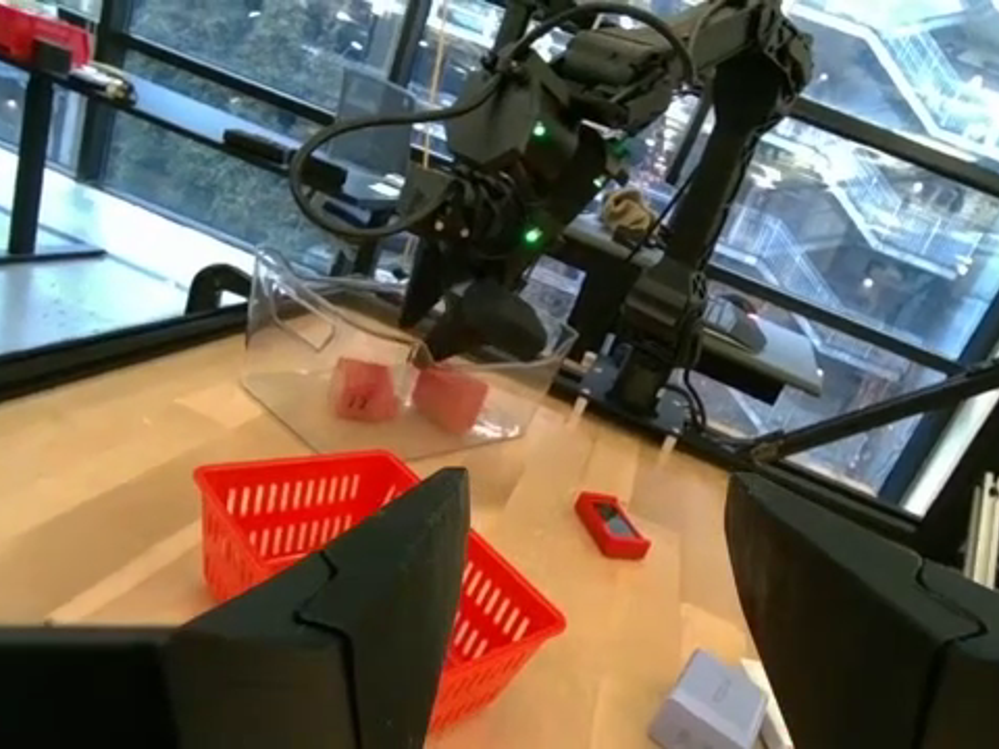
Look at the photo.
[INFO] the red block at pixel (363, 394) grasp width: 4.5 centimetres
[INFO] the red block at pixel (363, 394) depth value: 48.3 centimetres
